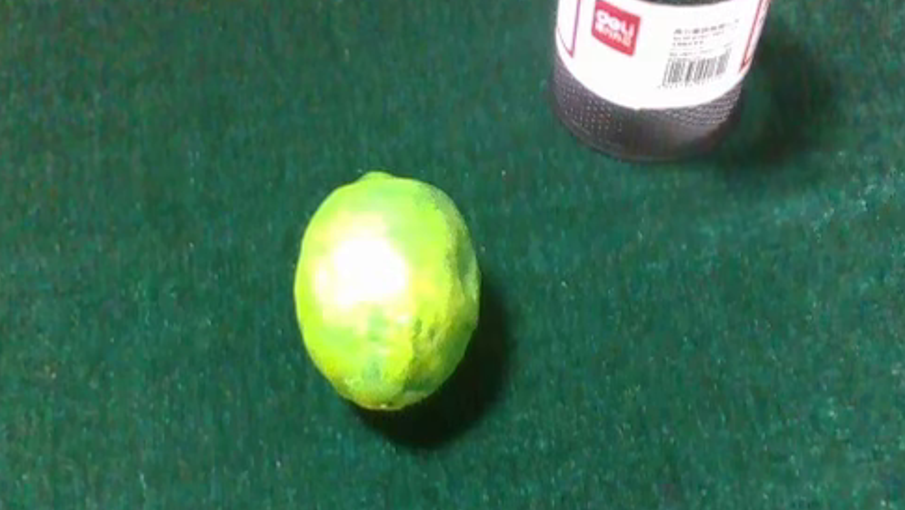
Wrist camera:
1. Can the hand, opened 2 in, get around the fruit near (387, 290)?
No.
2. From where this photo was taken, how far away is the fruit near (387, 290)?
14.2 in.
